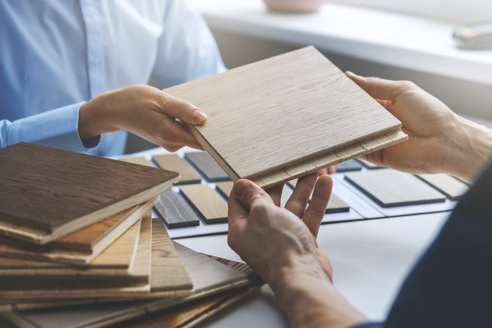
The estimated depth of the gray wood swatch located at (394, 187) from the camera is 74.7 centimetres.
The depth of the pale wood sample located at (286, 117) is 62.9 centimetres.
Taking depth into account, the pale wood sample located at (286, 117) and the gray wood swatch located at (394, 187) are 19.6 centimetres apart.
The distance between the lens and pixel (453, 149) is 70.0 centimetres.
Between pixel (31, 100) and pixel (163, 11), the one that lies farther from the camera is pixel (163, 11).
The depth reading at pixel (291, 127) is 61.7 centimetres.
